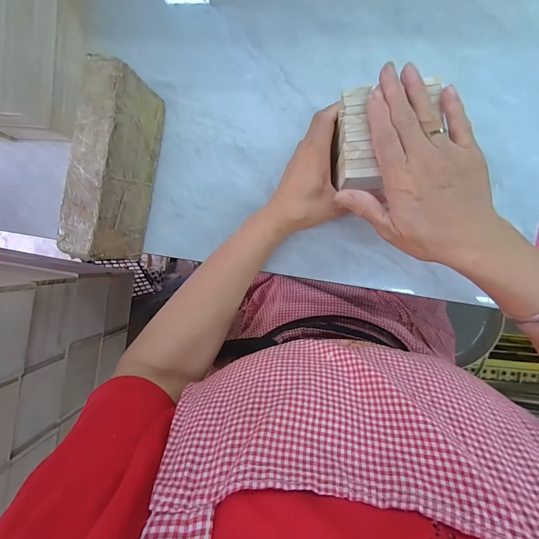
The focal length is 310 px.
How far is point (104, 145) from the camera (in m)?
0.35
